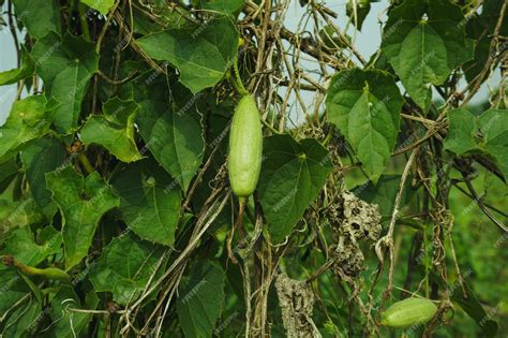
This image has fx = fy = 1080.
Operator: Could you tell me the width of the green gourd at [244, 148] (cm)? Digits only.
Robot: 2.7
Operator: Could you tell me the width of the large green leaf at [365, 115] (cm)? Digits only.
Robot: 6.7
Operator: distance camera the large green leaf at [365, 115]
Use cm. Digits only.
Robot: 97.9
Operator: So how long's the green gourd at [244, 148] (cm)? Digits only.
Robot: 8.7
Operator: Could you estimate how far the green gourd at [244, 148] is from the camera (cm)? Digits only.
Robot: 91.2
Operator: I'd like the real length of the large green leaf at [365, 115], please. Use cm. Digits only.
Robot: 9.8
